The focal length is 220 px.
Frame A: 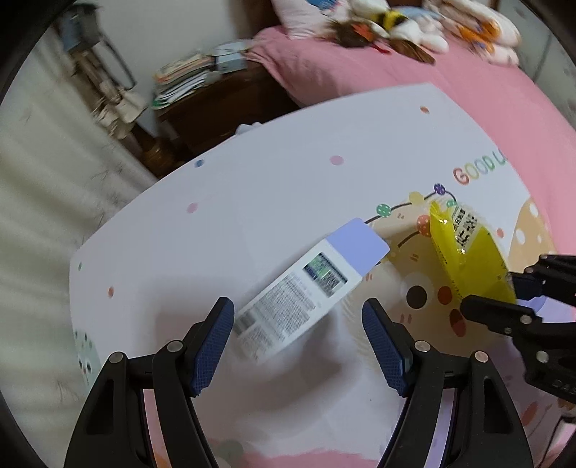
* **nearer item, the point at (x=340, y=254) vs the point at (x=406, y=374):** The point at (x=406, y=374)
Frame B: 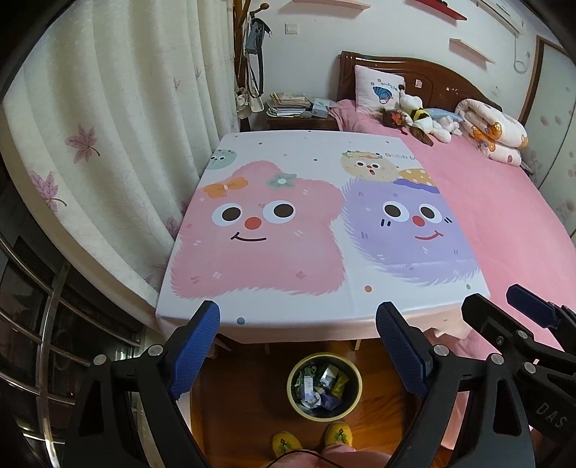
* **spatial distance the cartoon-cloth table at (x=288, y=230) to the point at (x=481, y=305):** 37.1 centimetres
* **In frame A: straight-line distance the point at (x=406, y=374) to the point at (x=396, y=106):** 28.5 centimetres
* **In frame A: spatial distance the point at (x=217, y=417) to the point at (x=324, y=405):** 9.5 centimetres
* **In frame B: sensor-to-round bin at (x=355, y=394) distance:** 58.6 centimetres
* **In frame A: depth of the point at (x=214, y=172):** 22.4 centimetres
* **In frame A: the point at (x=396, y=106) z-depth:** 21.9 centimetres
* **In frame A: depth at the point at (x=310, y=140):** 21.7 centimetres
